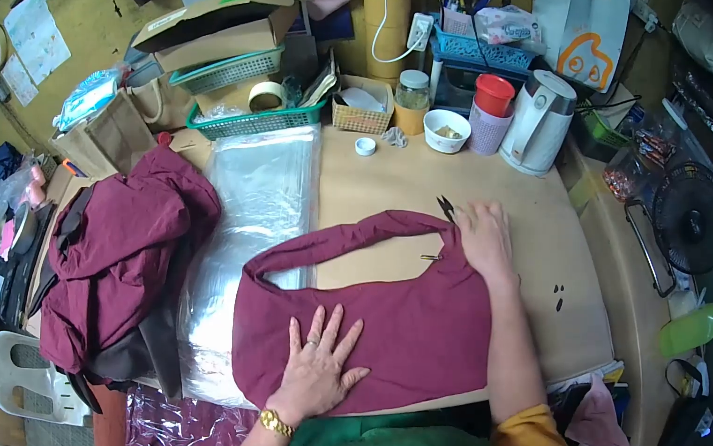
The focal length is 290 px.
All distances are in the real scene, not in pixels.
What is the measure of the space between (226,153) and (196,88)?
6.68 inches

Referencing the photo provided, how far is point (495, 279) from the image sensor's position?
1.127 ft

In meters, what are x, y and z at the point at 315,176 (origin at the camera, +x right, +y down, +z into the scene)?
(-0.078, -0.090, 0.551)

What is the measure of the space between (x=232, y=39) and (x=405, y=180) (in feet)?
1.43

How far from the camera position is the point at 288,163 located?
56.2 centimetres

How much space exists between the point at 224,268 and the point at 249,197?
5.83 inches

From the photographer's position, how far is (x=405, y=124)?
0.61m

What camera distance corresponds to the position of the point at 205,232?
0.46 meters

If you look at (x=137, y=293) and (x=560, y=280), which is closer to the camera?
(x=137, y=293)

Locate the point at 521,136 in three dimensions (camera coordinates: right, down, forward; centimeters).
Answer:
(31.3, -17.1, 46.6)

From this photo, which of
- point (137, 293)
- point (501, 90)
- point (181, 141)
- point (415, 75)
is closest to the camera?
point (137, 293)

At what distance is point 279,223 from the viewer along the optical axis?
0.49 meters

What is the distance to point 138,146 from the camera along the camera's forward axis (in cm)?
55.6

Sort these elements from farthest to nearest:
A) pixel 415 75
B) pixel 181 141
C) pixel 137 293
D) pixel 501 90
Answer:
pixel 181 141 > pixel 415 75 > pixel 501 90 > pixel 137 293

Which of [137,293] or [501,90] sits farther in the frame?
[501,90]

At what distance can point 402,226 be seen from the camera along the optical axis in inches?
17.87

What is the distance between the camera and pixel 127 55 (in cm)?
46.5

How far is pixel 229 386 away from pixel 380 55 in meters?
0.72

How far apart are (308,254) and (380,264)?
12.9 cm

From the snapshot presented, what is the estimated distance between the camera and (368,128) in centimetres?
60.9

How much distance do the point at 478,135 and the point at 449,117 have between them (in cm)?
7.9

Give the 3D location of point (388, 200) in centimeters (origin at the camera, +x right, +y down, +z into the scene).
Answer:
(5.8, -4.2, 52.9)
